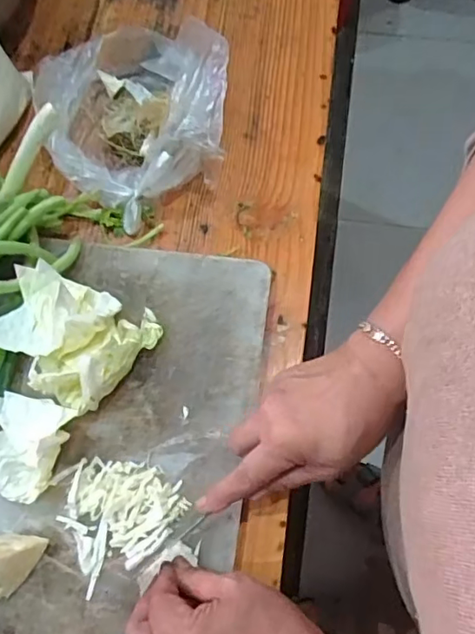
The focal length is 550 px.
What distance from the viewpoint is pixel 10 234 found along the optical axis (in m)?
0.461

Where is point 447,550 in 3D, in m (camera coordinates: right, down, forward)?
(0.081, 0.090, 0.206)

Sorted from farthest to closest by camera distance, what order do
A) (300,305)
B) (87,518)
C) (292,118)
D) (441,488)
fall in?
(292,118)
(300,305)
(87,518)
(441,488)

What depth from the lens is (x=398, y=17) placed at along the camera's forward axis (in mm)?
1476

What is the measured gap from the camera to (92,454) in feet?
1.435

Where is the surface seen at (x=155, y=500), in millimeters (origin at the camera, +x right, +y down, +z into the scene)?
(-62, 138, 413)

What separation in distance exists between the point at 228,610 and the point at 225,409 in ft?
0.507

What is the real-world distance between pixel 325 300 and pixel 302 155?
0.728 meters

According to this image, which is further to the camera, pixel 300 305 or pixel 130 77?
pixel 130 77

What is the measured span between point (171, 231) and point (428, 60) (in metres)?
1.215

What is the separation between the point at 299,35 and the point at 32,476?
1.618 ft

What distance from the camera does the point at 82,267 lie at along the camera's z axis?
1.617 feet

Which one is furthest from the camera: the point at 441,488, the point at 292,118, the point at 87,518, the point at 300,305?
the point at 292,118

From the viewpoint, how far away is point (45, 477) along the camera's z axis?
16.25 inches

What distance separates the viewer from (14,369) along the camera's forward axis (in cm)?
45.4

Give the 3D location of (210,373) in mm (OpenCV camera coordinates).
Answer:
(-22, 47, 455)

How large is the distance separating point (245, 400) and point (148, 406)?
0.078 metres

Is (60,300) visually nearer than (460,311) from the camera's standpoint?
No

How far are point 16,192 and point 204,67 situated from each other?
193 millimetres

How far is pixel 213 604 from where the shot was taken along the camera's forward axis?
33.8 centimetres

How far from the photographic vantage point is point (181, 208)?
52.3 cm

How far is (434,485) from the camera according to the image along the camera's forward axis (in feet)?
0.731

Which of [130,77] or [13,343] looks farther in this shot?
[130,77]
